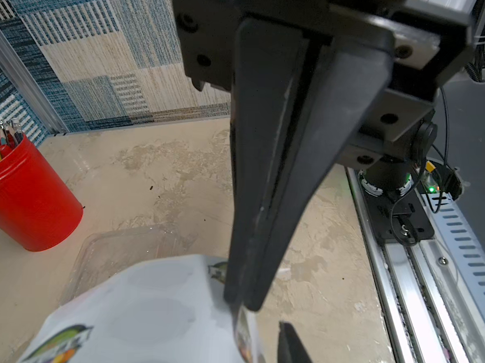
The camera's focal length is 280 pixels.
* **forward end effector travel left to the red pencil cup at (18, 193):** 27.9 centimeters
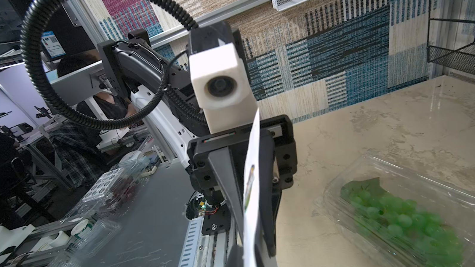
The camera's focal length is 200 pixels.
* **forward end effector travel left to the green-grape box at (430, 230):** 14.7 centimeters
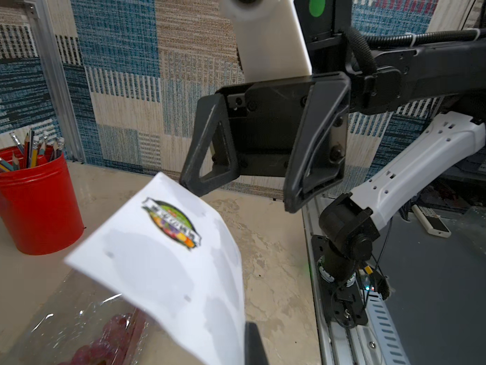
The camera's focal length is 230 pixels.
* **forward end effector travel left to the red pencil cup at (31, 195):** 26.9 centimeters
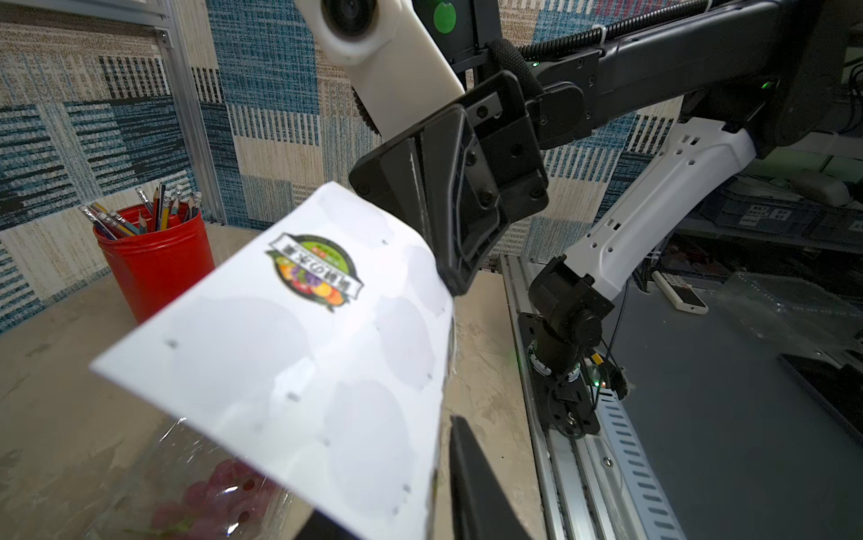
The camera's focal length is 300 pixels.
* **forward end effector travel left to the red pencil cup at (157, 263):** 26.7 centimeters
